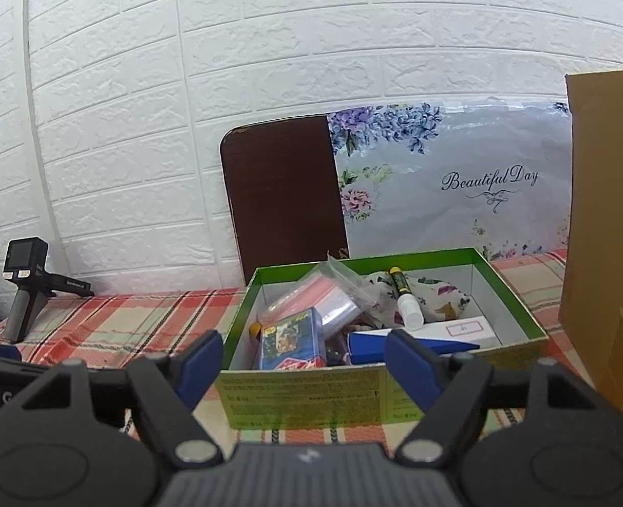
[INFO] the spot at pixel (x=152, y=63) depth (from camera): 51.9 centimeters.
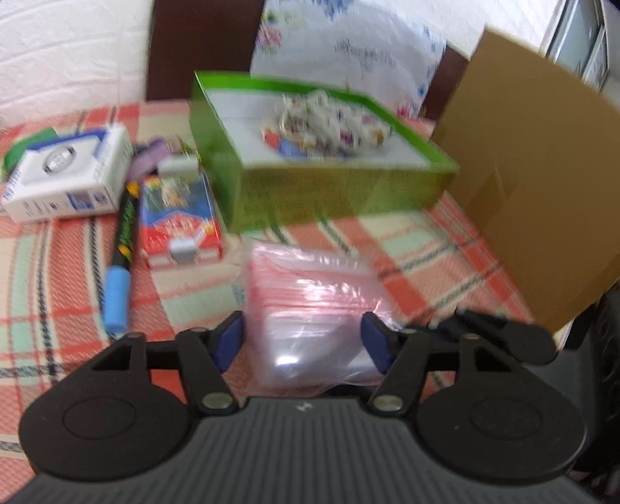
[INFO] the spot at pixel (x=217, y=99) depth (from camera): 31.7 centimeters.
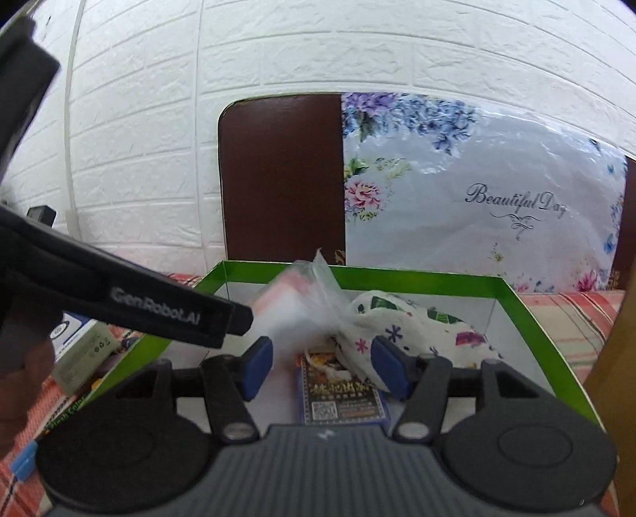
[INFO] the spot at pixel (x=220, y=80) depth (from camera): 32.6 centimeters.
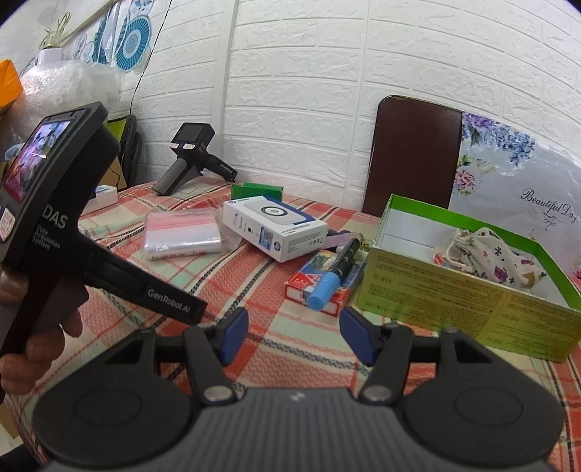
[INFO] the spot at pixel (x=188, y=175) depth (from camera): 54.8 centimeters.
